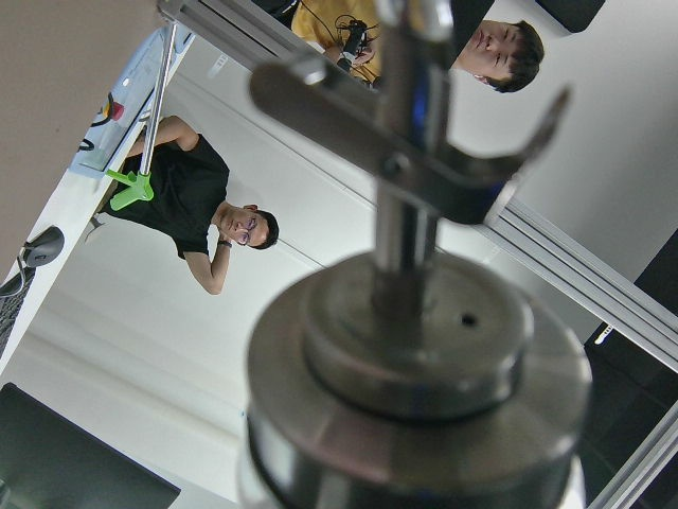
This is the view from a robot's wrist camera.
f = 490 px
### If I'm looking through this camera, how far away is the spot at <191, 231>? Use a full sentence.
The spot at <191, 231> sits 217 centimeters from the camera.

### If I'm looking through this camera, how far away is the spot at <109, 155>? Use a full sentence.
The spot at <109, 155> sits 96 centimeters from the camera.

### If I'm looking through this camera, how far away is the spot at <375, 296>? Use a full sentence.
The spot at <375, 296> sits 13 centimeters from the camera.

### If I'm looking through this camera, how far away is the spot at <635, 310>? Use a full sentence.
The spot at <635, 310> sits 71 centimeters from the camera.

